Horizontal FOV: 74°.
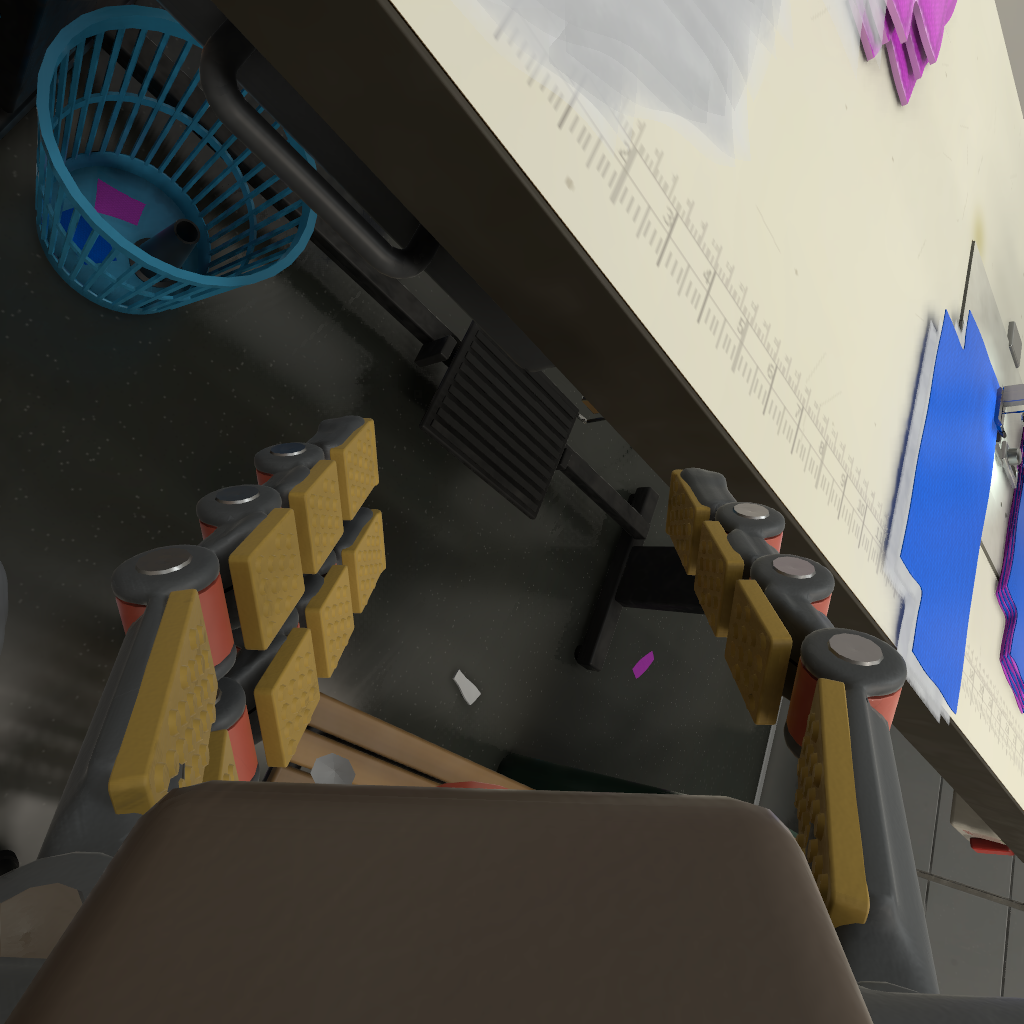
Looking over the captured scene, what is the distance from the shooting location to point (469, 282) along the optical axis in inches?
10.64

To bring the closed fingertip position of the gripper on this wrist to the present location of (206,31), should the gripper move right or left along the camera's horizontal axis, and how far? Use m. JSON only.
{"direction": "left", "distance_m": 0.098}

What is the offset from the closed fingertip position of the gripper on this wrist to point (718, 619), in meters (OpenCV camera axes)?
(0.040, 0.019, -0.031)

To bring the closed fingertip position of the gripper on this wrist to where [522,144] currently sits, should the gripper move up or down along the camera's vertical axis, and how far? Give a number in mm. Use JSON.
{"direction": "up", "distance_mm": 95}

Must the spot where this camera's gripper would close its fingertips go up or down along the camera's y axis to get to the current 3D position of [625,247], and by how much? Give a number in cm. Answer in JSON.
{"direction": "up", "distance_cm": 8.0}

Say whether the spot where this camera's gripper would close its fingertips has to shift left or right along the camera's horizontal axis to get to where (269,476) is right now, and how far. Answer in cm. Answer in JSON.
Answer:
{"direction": "left", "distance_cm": 5.4}

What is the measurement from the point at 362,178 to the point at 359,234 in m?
0.033

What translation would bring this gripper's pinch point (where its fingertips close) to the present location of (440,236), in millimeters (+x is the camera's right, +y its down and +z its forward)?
(-23, -84, 29)

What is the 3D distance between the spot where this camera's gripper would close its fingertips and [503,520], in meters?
1.017

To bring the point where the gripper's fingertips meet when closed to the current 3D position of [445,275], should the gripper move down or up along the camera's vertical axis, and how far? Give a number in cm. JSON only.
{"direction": "up", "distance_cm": 9.8}

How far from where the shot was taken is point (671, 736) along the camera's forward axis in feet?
4.956

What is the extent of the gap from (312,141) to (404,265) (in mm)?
54

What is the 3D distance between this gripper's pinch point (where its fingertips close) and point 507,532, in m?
1.023

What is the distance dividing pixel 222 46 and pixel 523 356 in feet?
0.500

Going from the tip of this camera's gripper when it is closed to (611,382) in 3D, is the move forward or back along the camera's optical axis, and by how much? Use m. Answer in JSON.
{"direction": "forward", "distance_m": 0.061}

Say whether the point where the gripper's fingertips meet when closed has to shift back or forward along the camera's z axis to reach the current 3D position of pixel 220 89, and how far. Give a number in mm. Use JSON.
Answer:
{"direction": "forward", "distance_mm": 25}

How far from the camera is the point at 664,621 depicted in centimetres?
150.5

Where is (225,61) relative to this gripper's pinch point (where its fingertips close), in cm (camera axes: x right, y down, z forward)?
(-8.5, -13.3, 2.6)

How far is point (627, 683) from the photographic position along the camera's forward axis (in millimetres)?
1409

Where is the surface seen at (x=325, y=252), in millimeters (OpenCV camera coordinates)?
(-248, -344, 900)
